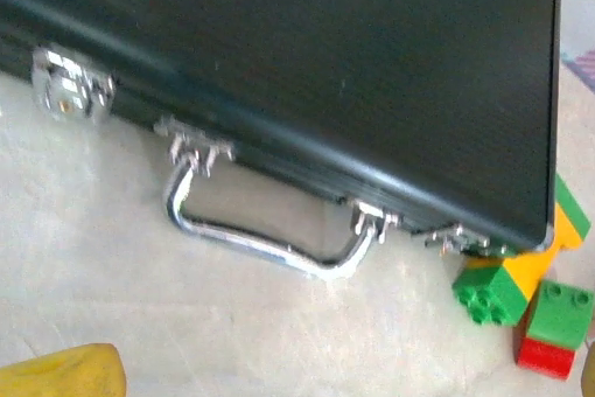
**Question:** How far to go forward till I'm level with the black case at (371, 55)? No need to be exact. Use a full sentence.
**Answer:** In the gripper's forward direction, the gap from the tips to the black case measures 6 inches.

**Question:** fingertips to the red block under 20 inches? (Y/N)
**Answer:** Y

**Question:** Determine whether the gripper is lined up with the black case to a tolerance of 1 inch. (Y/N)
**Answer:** N

